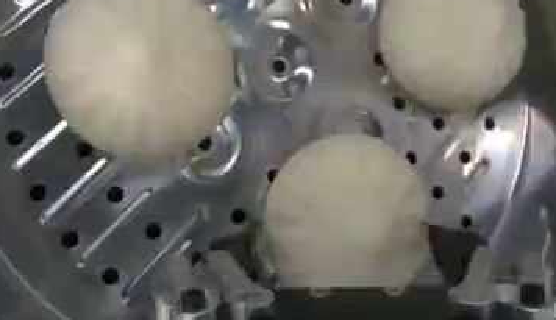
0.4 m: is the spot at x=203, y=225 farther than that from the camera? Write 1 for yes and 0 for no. 0
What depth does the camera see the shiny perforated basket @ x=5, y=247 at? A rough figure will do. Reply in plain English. From the viewpoint of this photo, the shiny perforated basket @ x=5, y=247 is 0.21 m away.
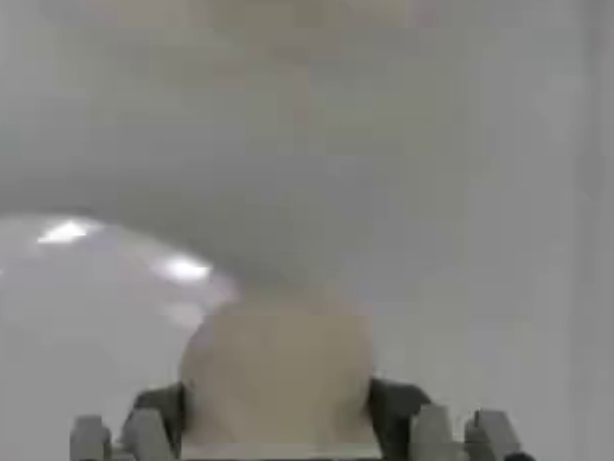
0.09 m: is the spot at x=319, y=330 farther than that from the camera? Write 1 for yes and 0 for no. 1
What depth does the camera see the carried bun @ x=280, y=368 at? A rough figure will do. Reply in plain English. From the viewpoint of this photo, the carried bun @ x=280, y=368 is 0.19 m away.
